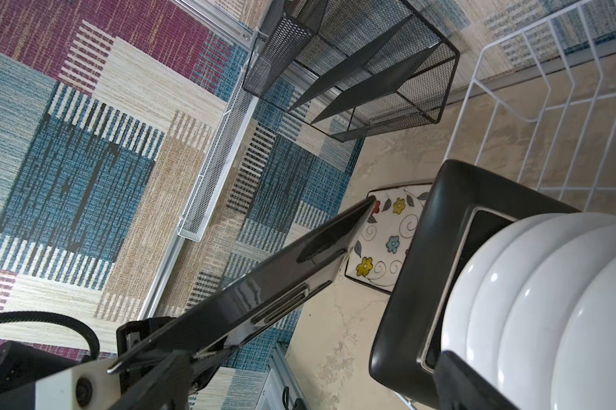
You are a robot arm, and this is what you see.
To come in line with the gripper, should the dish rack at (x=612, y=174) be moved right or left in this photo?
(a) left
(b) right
(a) left

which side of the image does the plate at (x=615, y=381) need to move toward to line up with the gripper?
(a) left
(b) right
(a) left

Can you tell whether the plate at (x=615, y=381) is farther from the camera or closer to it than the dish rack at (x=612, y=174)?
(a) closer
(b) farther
(a) closer

